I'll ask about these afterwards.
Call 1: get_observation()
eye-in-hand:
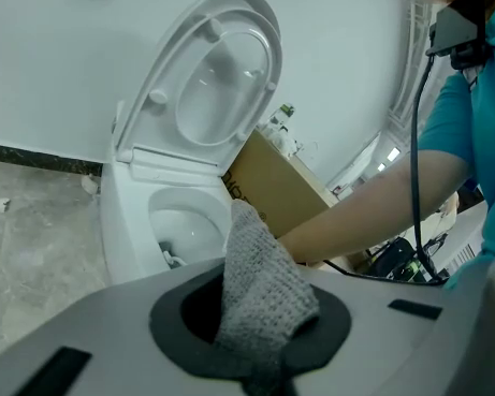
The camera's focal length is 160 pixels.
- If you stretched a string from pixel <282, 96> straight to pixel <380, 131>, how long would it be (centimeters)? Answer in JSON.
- {"answer_cm": 370}
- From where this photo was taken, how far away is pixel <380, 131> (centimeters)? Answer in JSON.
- {"answer_cm": 300}
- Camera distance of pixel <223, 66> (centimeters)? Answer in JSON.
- {"answer_cm": 37}
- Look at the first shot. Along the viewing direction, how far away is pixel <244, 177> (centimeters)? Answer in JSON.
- {"answer_cm": 60}
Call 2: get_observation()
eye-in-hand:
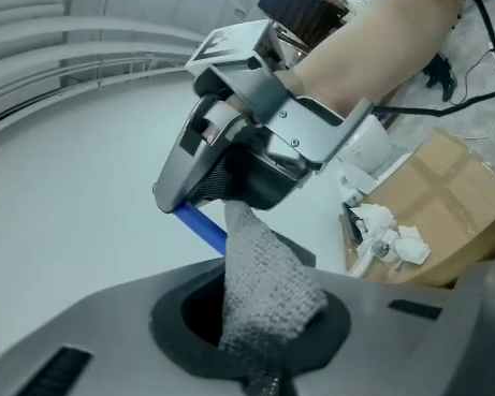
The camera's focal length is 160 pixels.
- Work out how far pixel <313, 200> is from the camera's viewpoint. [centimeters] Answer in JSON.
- {"answer_cm": 104}
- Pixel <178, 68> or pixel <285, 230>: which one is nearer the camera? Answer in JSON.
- {"answer": "pixel <285, 230>"}
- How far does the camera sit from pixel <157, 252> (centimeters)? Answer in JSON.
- {"answer_cm": 48}
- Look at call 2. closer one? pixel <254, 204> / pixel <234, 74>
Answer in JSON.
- {"answer": "pixel <234, 74>"}
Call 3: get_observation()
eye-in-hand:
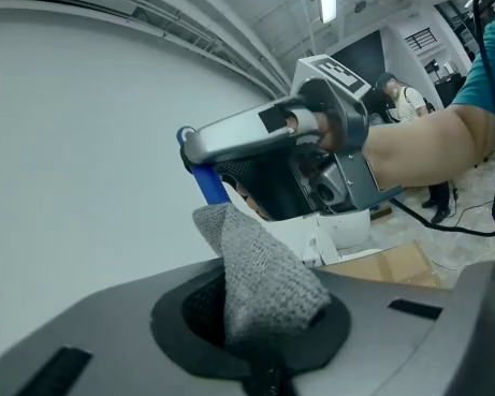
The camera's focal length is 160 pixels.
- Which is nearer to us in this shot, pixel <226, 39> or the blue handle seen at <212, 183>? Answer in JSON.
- {"answer": "blue handle seen at <212, 183>"}
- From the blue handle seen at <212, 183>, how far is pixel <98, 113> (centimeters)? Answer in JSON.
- {"answer_cm": 68}
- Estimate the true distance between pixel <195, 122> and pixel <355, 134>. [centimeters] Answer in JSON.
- {"answer_cm": 94}
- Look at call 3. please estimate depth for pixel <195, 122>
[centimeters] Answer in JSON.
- {"answer_cm": 85}
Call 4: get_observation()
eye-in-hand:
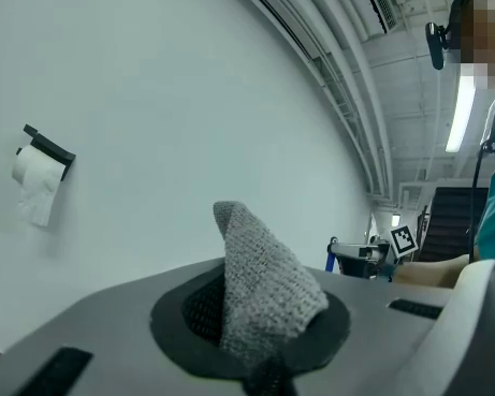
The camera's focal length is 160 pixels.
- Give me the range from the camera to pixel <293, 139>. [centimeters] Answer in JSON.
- {"answer_cm": 110}
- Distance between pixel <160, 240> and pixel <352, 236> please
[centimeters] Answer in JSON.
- {"answer_cm": 275}
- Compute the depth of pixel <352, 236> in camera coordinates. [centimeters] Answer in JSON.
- {"answer_cm": 237}
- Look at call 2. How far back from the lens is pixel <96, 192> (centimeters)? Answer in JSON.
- {"answer_cm": 48}
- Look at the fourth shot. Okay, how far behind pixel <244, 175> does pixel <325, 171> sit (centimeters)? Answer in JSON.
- {"answer_cm": 63}
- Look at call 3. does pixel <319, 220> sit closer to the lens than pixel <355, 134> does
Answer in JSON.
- {"answer": false}
